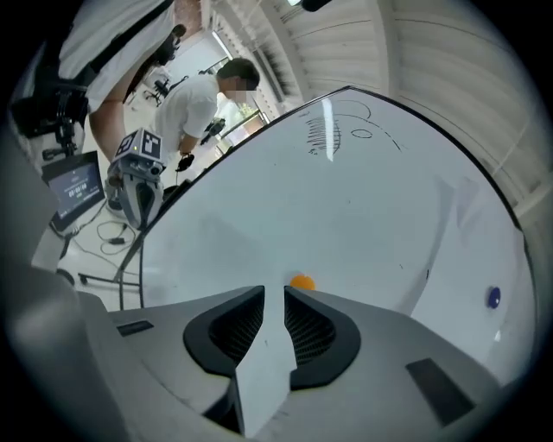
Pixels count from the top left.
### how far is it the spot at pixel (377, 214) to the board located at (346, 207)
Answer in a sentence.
It comes to 4.4 cm.

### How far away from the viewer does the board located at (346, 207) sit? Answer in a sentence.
I'd estimate 17.1 cm.

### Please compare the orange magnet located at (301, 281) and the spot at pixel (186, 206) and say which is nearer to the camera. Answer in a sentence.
The closer one is the orange magnet located at (301, 281).

